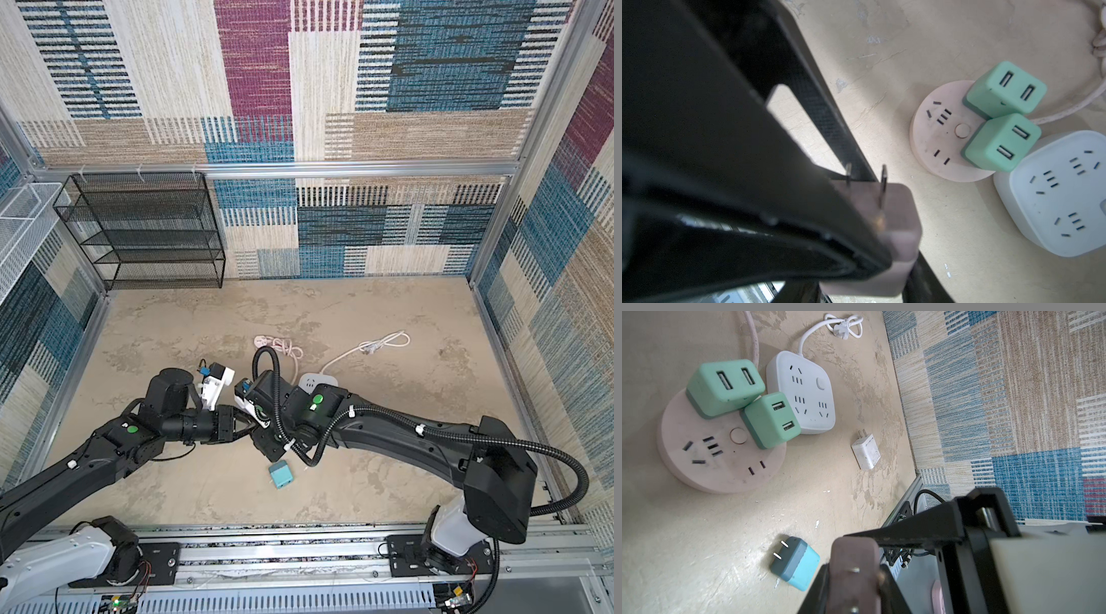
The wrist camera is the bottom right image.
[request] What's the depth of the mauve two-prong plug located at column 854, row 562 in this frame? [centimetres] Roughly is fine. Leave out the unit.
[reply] 9
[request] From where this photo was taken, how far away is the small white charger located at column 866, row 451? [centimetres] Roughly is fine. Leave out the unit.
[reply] 34
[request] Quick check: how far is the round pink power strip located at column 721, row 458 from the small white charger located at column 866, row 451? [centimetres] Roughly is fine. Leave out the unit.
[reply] 24
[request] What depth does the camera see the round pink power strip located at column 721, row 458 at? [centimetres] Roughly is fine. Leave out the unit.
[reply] 15
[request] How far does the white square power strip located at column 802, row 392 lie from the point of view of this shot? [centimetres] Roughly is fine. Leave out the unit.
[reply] 23
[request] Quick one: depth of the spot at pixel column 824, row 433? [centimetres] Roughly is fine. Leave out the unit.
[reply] 30
